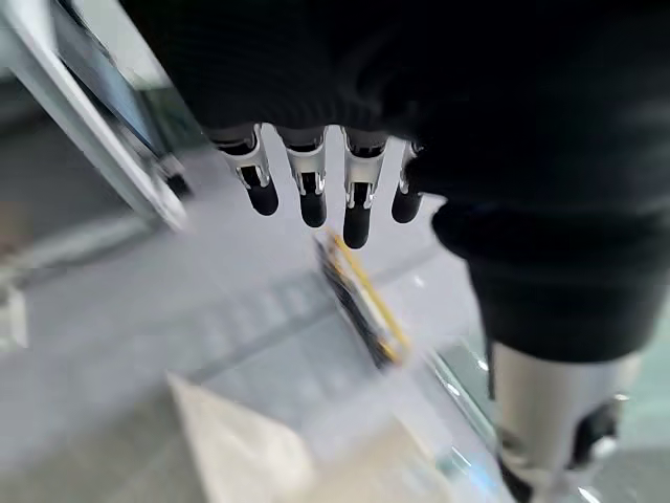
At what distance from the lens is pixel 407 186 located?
72 mm

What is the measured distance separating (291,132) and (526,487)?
0.133 m

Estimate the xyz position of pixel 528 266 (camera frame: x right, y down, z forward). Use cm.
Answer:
(3.6, -0.1, 6.3)

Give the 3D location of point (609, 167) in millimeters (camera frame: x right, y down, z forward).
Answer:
(41, -16, 50)

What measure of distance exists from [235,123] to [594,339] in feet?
0.308

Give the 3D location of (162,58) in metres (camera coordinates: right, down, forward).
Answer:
(-0.036, -0.044, 0.067)

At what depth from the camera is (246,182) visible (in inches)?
5.88

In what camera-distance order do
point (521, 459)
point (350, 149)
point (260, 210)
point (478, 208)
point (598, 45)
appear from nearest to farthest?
point (598, 45) → point (478, 208) → point (521, 459) → point (350, 149) → point (260, 210)

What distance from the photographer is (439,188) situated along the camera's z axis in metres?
0.066

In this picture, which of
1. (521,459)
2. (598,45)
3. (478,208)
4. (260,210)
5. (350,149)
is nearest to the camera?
(598,45)

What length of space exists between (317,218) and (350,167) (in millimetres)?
42

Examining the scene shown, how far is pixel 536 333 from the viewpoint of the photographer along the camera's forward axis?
7.2 cm

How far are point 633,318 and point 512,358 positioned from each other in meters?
0.025

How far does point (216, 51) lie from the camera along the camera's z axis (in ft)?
0.205

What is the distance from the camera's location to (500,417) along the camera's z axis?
96 mm

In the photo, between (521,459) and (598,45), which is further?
(521,459)

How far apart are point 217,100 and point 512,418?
0.111 meters

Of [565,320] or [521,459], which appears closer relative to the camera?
[565,320]

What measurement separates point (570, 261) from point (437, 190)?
0.028 meters

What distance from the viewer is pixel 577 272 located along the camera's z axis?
61mm

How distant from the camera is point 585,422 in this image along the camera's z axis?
7.9 centimetres

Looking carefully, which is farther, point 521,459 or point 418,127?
point 521,459

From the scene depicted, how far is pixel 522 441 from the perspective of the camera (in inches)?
3.61
